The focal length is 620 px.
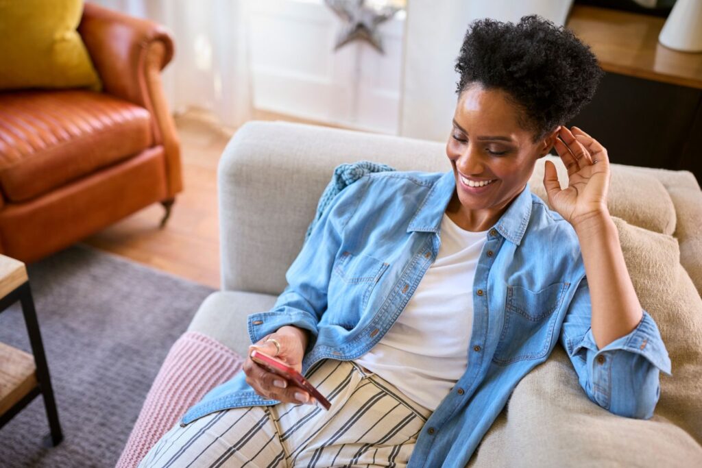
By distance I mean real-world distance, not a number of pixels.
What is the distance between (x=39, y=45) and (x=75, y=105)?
24 cm

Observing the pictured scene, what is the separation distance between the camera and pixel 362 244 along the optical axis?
1.19m

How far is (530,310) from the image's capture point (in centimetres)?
108

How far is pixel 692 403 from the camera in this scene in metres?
1.00

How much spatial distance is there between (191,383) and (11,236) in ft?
3.05

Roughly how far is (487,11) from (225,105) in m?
1.35

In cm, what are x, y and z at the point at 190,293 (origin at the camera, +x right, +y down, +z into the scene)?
(-53, 20, 207)

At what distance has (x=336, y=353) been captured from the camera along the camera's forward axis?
111cm

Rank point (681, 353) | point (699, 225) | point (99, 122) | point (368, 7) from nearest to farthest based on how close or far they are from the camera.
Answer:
point (681, 353), point (699, 225), point (99, 122), point (368, 7)

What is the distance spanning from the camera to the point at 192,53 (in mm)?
3148

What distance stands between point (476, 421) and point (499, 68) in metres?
0.58

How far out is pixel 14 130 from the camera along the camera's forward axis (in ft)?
6.14

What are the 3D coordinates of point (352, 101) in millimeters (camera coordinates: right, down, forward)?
(8, -642, 3018)

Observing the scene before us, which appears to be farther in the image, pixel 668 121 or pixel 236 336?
pixel 668 121

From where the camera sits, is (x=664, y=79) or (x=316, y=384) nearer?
(x=316, y=384)

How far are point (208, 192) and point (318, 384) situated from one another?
1.66 meters

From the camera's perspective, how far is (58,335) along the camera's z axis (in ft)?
6.15

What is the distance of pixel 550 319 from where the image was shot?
1.07 metres

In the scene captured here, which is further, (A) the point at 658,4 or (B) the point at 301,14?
(B) the point at 301,14

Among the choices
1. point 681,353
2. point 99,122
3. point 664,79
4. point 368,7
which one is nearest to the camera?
point 681,353

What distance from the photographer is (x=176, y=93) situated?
10.8ft

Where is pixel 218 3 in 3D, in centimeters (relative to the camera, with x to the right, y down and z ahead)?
(-60, -104, 280)

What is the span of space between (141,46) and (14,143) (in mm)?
542
